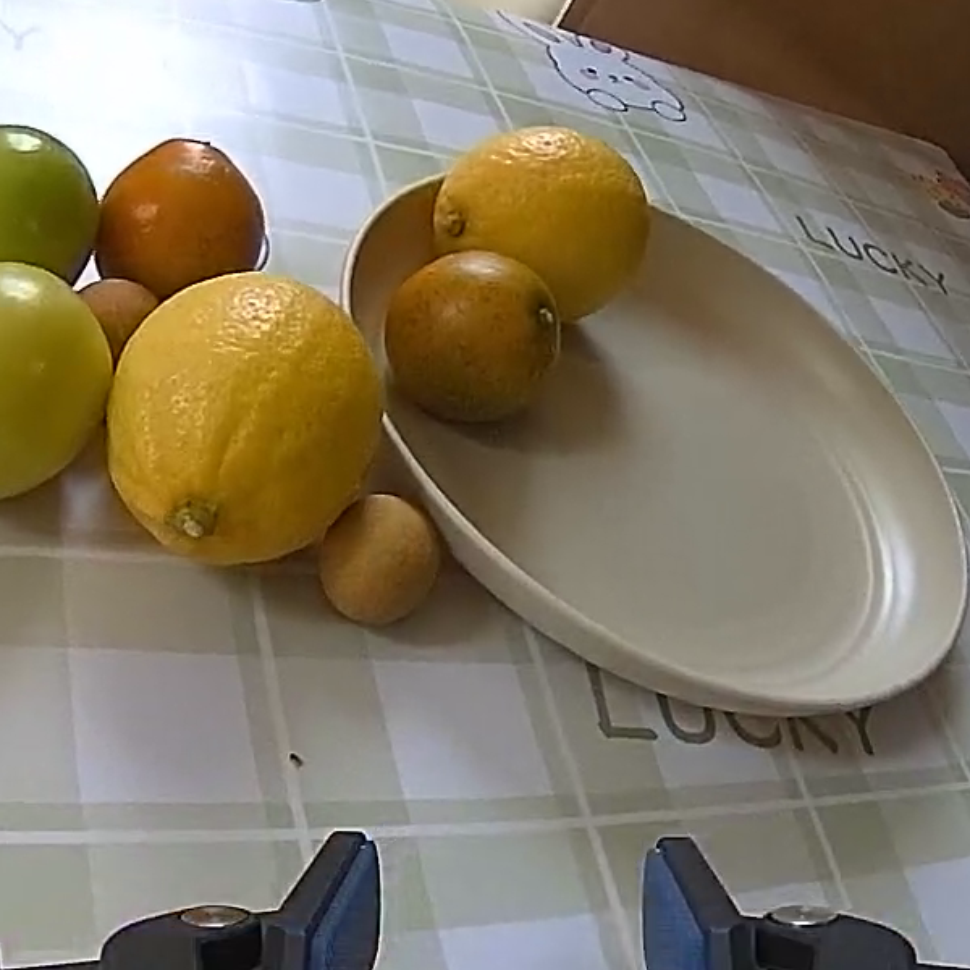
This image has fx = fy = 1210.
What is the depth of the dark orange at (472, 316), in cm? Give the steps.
Physical size ≈ 4.2 cm
Endpoints: (472, 251), (472, 424)
Apparent size = 424 − 251 = 173 px
Distance from the camera = focal length × physical size / apparent size = 1210 × 4.2 / 173 = 29.4 cm
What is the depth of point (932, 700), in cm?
33.7
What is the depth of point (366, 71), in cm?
42.1
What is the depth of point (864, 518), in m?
0.360
